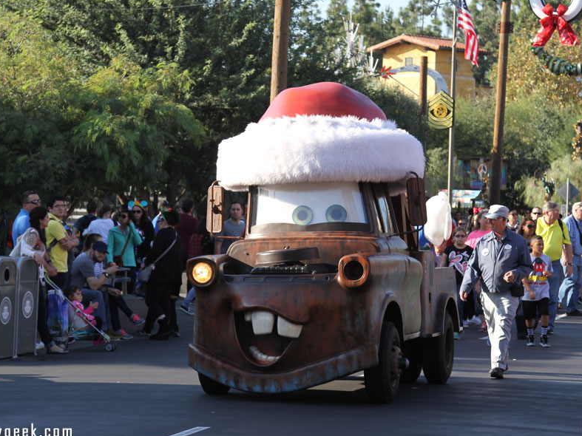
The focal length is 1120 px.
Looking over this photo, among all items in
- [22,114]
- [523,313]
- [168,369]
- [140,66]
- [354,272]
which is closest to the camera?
[354,272]

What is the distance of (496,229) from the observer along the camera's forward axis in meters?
12.5

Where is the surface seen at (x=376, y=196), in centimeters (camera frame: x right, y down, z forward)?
(85, -22, 1112)

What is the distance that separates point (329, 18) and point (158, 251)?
23019 millimetres

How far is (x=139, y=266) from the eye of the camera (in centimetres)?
1962

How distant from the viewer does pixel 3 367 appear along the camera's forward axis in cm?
1259

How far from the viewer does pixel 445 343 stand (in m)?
12.1

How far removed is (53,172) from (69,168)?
0.53 metres

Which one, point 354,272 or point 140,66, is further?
point 140,66

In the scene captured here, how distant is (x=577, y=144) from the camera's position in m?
53.4

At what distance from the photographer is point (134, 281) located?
63.1 feet

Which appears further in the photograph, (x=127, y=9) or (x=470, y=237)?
(x=127, y=9)

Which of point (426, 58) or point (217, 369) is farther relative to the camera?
point (426, 58)

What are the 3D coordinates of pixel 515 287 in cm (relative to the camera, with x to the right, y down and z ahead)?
(249, 77, 1243)

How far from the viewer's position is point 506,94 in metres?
77.6

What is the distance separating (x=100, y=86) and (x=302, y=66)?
9.97 m

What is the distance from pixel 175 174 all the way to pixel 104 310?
1933 cm

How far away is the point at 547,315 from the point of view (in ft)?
53.9

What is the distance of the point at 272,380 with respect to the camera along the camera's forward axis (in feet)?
32.6

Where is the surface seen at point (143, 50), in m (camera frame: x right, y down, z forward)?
(-4.39, -4.99, 33.25)

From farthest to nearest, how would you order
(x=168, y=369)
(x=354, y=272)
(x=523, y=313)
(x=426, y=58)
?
(x=426, y=58) > (x=523, y=313) > (x=168, y=369) > (x=354, y=272)

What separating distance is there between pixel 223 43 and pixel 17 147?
37.4ft

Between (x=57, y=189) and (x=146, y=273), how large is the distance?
816 cm
